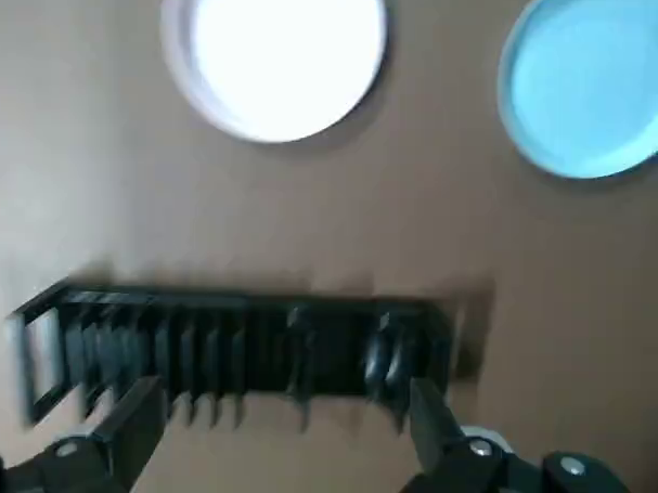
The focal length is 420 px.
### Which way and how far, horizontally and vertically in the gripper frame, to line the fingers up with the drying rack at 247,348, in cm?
5.9 cm to the left / 9.4 cm down

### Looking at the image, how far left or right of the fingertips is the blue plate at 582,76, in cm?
26.0 cm to the right

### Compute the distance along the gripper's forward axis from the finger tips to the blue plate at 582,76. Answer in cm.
25.6 cm

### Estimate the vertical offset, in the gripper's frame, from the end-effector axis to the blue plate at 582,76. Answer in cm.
17.5 cm up

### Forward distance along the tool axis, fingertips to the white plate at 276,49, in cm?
24.8 cm

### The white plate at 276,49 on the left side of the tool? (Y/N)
Y

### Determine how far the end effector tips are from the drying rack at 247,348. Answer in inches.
11.4 in

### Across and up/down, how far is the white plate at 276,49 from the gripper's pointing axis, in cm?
2.5 cm to the left / 19.6 cm up

